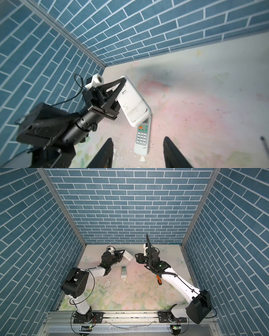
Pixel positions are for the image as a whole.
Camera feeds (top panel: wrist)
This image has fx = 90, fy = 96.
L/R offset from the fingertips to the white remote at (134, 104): 4 mm left
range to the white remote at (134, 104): 219 mm
